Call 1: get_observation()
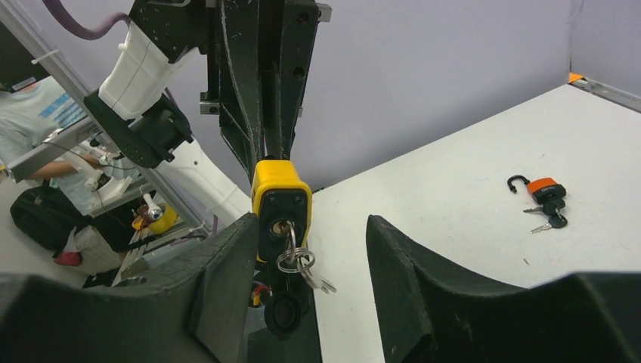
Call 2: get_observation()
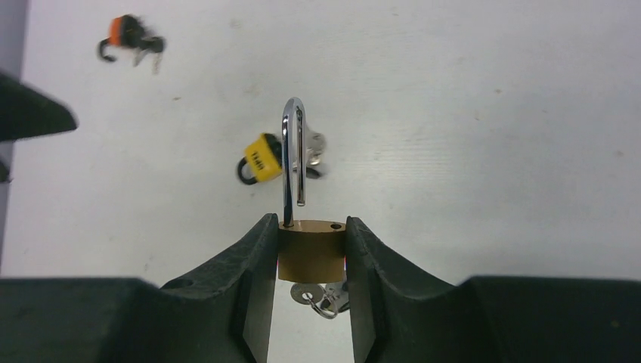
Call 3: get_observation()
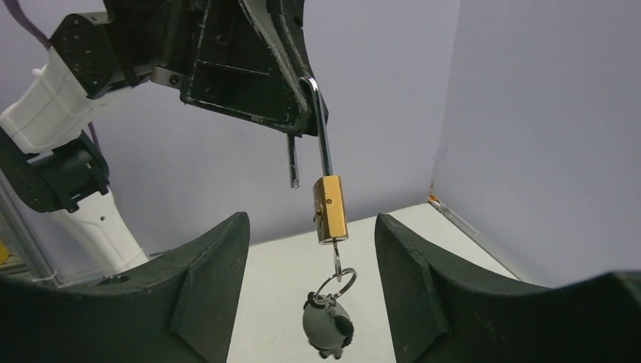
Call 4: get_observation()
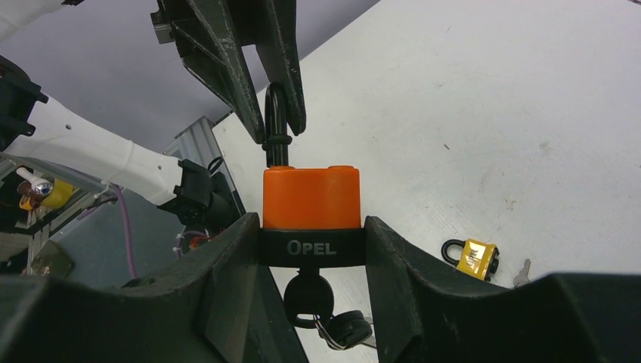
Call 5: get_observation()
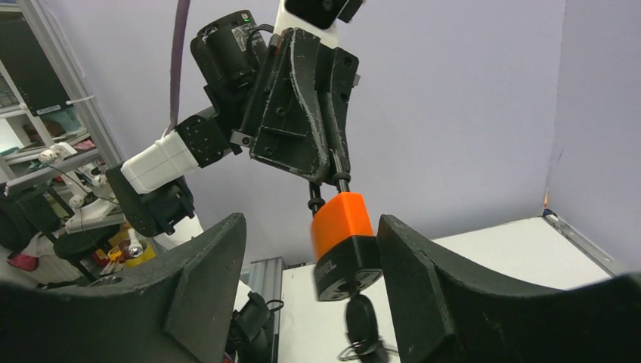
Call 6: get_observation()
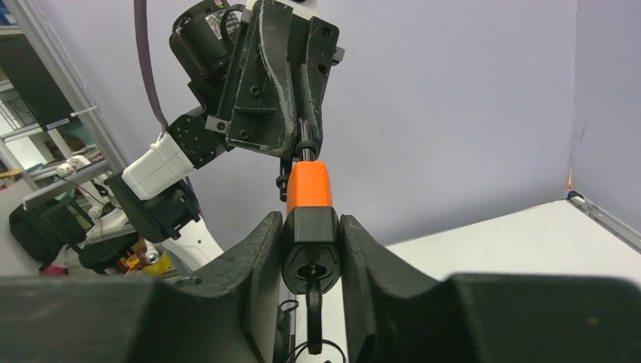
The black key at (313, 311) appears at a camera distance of 11.3 cm.
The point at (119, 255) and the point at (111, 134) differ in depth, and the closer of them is the point at (111, 134).
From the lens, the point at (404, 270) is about 8.4 cm away.
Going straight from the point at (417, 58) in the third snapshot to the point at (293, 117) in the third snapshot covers 76.9 cm.
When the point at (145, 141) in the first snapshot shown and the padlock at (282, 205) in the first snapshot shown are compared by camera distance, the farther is the point at (145, 141) in the first snapshot shown.
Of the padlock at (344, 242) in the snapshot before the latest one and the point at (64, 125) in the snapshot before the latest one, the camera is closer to the padlock at (344, 242) in the snapshot before the latest one.
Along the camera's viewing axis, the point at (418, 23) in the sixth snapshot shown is 65.3 cm out.
